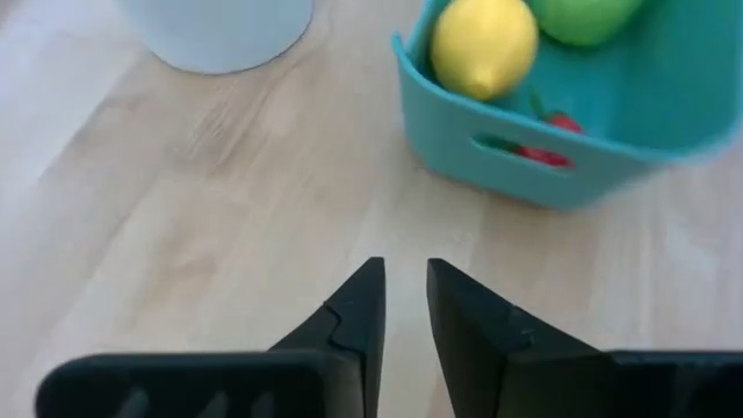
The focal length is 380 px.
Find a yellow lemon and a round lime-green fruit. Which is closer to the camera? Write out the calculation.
Yellow lemon: pixel (485, 33), depth ≈ 14.3 cm
Round lime-green fruit: pixel (582, 22), depth ≈ 16.3 cm
Compare the depths: 14.3 < 16.3
Closer: yellow lemon
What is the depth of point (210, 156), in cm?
16.8
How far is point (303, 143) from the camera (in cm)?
17.1
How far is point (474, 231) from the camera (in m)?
0.15
